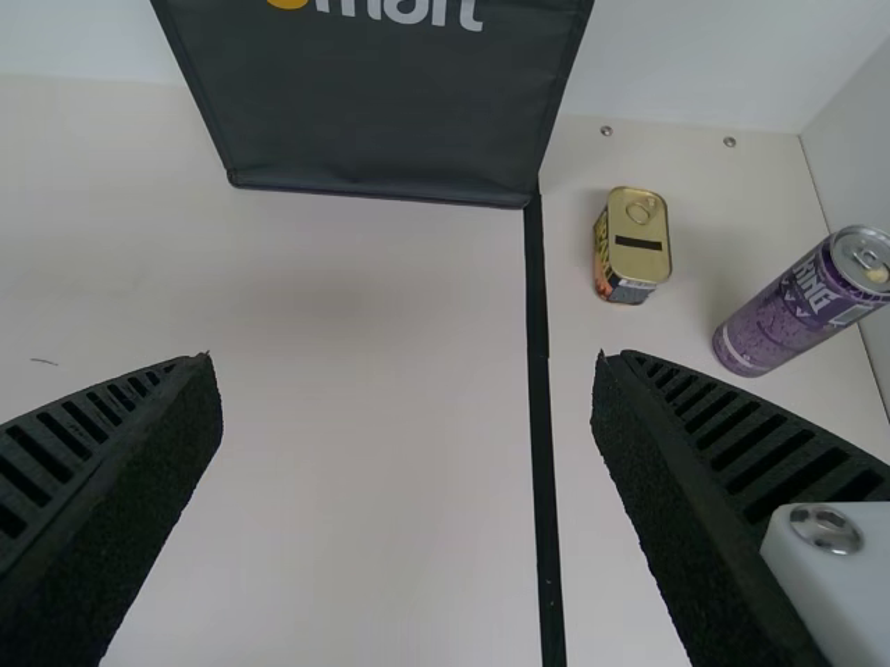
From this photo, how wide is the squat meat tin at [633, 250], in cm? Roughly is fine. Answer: I'd say 6 cm.
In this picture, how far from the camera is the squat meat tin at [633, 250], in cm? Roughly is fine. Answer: Its depth is about 48 cm.
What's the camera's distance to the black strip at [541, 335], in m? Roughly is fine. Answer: It's about 0.48 m away.
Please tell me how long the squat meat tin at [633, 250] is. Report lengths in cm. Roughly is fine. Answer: I'd say 11 cm.
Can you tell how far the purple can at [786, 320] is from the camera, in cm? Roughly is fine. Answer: Approximately 40 cm.
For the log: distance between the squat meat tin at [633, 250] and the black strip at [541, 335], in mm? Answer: The distance is about 108 mm.
